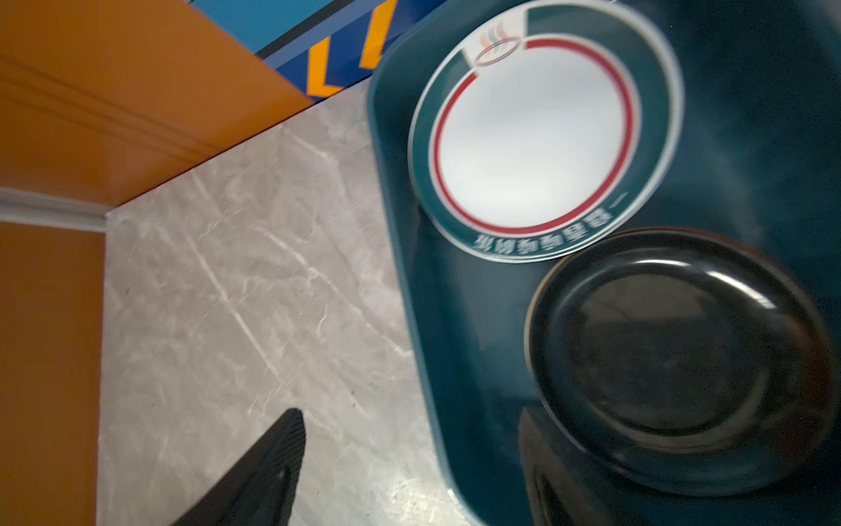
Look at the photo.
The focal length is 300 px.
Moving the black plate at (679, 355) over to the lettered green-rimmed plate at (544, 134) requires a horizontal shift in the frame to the left.
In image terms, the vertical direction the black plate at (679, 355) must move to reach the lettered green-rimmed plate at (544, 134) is up.
